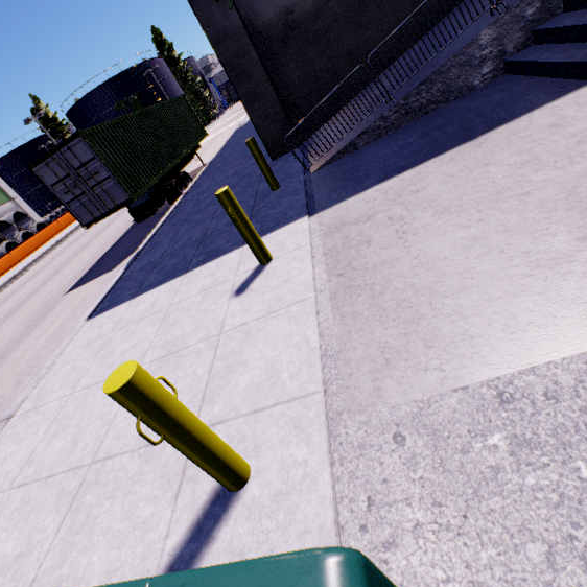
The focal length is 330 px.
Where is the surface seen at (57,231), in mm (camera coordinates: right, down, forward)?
(-22177, -5871, 30849)

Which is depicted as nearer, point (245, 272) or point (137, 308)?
point (245, 272)

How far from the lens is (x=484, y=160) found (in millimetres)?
4204

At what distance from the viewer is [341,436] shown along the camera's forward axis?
2.34 metres

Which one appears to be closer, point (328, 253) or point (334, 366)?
point (334, 366)

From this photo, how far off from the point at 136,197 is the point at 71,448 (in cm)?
918

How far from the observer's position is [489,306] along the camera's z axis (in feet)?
8.37

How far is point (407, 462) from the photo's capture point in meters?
2.02

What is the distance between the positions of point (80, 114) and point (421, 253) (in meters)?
63.4

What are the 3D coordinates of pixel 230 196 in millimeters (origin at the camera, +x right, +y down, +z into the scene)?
(-819, -1251, 4263)

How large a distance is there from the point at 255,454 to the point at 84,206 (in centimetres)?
1138

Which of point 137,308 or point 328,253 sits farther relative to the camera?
point 137,308

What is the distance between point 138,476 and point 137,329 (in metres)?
2.82

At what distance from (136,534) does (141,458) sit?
670 millimetres

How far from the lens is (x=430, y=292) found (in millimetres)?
2937

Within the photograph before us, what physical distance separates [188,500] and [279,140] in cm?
934

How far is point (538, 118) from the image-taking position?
435 centimetres

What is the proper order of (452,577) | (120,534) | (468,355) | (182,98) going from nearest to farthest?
(452,577) < (468,355) < (120,534) < (182,98)

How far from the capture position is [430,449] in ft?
6.60

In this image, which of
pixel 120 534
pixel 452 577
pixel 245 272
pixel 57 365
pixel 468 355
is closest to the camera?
pixel 452 577

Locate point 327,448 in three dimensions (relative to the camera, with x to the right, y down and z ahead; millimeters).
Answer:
(224, 1032, 2266)

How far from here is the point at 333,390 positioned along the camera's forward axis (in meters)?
2.65

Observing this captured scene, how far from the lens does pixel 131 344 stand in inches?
195
